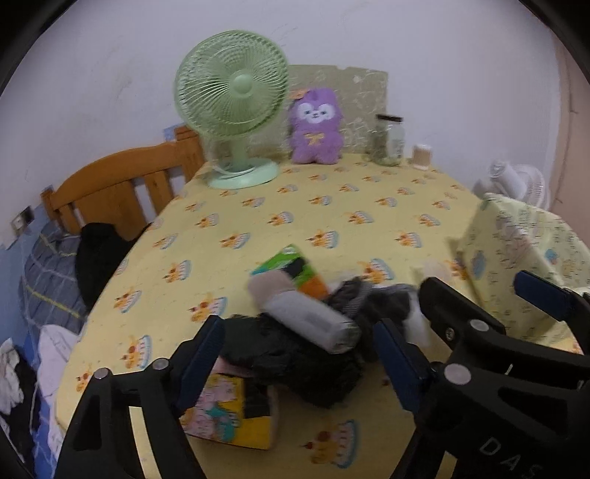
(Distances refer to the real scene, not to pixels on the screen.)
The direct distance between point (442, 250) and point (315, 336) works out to 9.4in.
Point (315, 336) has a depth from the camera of 4.8in.
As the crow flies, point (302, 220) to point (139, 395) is 11.9in.
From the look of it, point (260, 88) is 13.2in from the camera.
